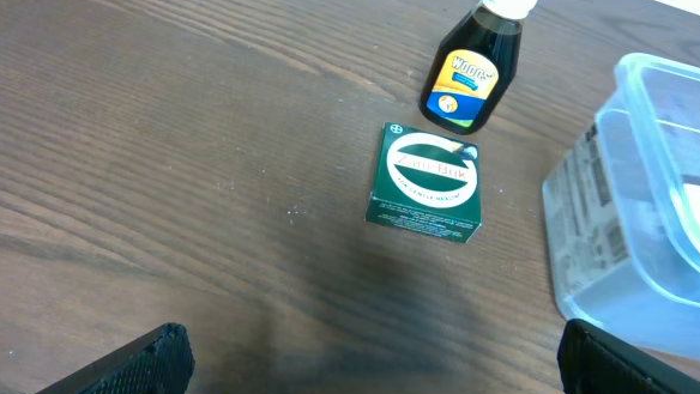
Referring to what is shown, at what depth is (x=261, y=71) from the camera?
0.293 metres

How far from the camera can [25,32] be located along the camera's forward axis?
0.278 m

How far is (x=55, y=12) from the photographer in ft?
0.964

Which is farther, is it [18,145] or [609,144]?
[18,145]

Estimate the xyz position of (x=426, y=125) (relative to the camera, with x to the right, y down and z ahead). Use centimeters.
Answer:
(5.7, -5.3, 28.9)

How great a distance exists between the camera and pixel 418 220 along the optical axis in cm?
22.5

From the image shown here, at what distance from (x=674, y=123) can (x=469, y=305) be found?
16.0 centimetres

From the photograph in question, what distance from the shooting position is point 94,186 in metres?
0.221

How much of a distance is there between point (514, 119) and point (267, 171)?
0.656 ft

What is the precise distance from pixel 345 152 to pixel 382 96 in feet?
0.216

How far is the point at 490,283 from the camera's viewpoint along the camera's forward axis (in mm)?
224

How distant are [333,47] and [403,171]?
0.495ft

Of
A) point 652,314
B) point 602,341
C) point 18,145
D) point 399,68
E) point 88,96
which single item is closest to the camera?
point 602,341

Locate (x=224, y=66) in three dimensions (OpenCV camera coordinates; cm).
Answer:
(-9.2, -9.6, 29.0)

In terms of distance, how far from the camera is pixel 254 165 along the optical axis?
24.5cm

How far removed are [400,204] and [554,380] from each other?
0.140 meters

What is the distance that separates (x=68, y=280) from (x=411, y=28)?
1.049 feet

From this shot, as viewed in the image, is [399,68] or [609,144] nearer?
[609,144]

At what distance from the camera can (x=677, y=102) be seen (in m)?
0.210

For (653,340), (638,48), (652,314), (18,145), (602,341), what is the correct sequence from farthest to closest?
1. (638,48)
2. (18,145)
3. (653,340)
4. (652,314)
5. (602,341)

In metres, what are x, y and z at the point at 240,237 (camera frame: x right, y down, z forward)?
(-0.060, 0.023, 0.217)

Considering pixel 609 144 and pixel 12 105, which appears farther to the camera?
pixel 12 105

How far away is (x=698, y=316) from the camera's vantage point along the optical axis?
0.163 metres
